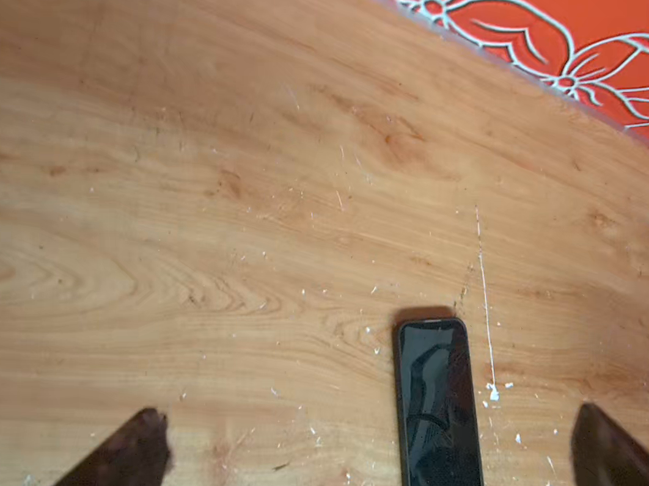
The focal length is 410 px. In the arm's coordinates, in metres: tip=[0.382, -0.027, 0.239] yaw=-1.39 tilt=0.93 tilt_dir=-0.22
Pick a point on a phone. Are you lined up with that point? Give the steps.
Phone: pixel (436, 397)
Going straight down, the gripper lands at: (209, 384)
Offset right in the image ≈ 0.181 m
Offset up in the image ≈ -0.012 m
Image right, in the arm's axes = (cos(yaw), sin(yaw)) = (cos(-1.39), sin(-1.39)) = (0.180, -0.984)
Image up, in the arm's axes = (-sin(yaw), cos(yaw)) = (0.984, 0.180)
Move = offset right · image right + offset up · image up = 0.181 · (0.180, -0.984) + (-0.012) · (0.984, 0.180) = (0.021, -0.180) m
New position = tip + move = (0.382, -0.027) + (0.021, -0.180) = (0.403, -0.207) m
Distance to move = √(0.021² + (-0.180)²) = 0.181 m
Lined up (within 0.02 m)? 0.181 ≥ 0.02, so no
